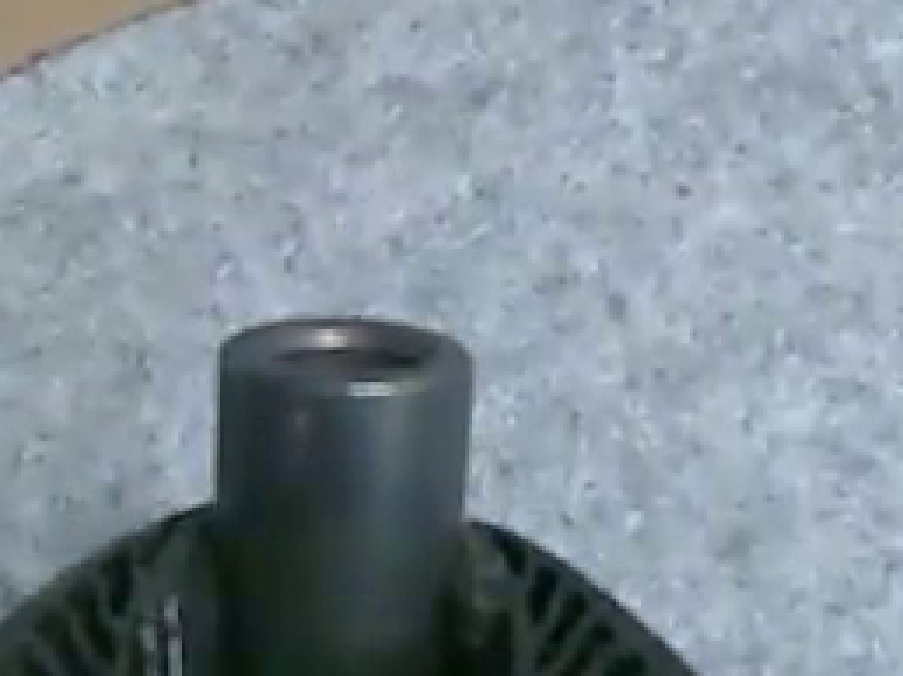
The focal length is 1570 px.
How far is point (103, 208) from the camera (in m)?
0.20
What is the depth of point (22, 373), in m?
0.19
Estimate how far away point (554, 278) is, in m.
0.18
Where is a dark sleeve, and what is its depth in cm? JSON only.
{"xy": [337, 453], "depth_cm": 11.8}
